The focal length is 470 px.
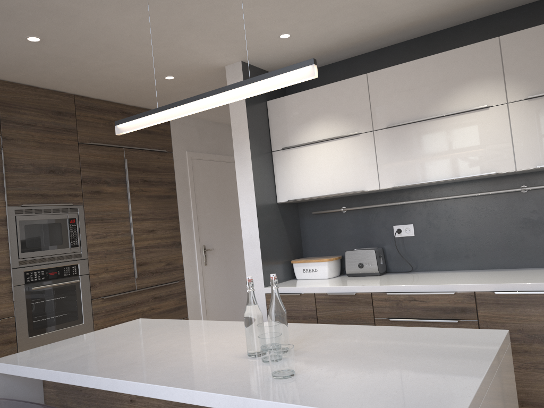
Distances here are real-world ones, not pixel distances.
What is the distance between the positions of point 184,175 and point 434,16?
2.75 metres

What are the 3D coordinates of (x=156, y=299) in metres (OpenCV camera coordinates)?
(-1.04, 0.86, 4.27)

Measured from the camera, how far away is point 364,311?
2.94 m

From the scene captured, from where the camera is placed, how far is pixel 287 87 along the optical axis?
3919mm

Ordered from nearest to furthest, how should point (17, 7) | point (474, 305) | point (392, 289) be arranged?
point (17, 7)
point (474, 305)
point (392, 289)

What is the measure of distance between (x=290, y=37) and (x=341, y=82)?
48 centimetres

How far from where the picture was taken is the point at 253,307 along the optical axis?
1.59 meters

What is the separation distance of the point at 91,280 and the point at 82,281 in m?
0.07

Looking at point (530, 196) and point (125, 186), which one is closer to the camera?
point (530, 196)

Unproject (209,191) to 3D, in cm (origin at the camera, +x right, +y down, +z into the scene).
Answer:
(-67, -13, 503)

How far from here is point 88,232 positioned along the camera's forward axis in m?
3.76

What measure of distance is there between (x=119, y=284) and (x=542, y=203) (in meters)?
3.20

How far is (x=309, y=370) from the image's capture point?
4.52ft

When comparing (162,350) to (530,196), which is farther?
(530,196)

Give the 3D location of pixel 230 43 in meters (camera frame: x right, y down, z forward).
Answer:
(-0.27, -1.05, 3.10)

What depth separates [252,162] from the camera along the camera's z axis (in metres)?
3.40

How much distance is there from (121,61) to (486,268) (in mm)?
2814

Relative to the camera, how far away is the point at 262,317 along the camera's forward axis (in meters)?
1.60

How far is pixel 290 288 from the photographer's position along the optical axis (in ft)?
10.6

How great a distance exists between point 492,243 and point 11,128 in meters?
3.39

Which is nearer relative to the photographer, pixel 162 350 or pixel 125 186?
pixel 162 350

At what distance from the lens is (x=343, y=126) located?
10.8 ft

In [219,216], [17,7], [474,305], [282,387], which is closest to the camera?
[282,387]
